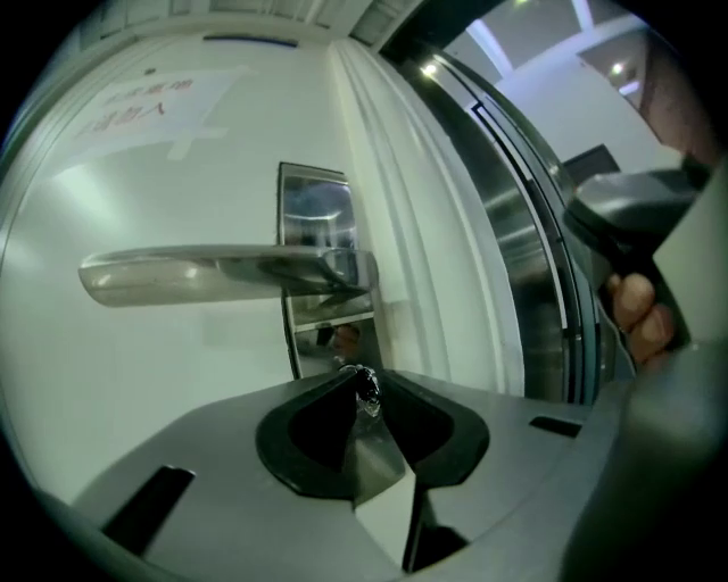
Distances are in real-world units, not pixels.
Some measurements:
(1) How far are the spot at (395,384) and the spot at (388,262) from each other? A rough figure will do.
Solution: About 9cm.
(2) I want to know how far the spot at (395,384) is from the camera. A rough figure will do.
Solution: About 8cm.
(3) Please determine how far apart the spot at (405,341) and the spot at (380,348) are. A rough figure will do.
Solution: About 2cm.
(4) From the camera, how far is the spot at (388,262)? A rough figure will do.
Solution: About 14cm.
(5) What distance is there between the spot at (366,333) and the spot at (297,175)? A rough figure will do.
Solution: About 15cm.
